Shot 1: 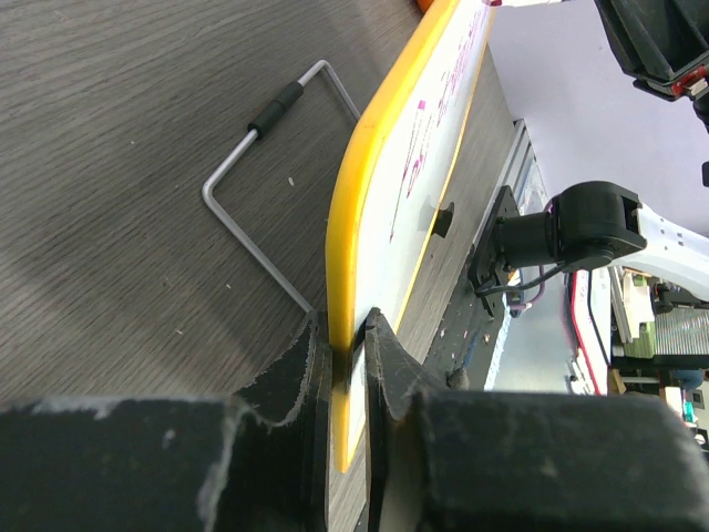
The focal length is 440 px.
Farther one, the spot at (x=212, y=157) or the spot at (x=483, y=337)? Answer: spot at (x=483, y=337)
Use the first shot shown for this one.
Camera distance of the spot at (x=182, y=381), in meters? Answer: 0.192
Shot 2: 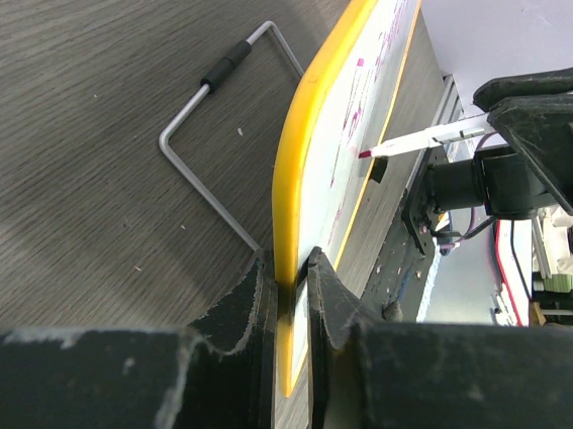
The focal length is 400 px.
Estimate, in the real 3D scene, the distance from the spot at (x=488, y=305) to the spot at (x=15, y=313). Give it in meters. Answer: 0.758
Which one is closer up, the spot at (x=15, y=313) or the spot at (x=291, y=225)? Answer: spot at (x=291, y=225)
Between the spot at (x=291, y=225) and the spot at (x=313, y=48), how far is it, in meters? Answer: 0.295
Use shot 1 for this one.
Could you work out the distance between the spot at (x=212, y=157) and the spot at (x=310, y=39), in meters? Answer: 0.134
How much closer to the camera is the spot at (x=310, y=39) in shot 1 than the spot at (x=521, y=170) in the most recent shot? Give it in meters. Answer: 0.123
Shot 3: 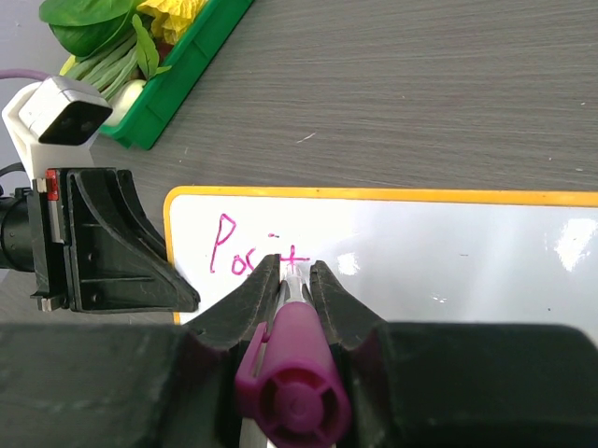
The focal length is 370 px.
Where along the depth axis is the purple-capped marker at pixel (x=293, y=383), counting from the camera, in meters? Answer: 0.059
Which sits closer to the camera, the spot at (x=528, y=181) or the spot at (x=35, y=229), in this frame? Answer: spot at (x=35, y=229)
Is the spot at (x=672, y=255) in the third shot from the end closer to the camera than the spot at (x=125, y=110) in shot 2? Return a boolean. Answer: false
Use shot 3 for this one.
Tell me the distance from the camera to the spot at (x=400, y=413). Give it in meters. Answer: 0.032
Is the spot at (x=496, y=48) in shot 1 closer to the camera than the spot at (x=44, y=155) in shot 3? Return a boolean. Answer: false
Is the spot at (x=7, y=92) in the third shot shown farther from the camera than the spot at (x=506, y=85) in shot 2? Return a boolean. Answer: true
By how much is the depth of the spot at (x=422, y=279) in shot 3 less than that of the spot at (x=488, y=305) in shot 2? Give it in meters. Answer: 0.550
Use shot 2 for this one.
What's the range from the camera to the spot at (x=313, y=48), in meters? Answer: 0.351
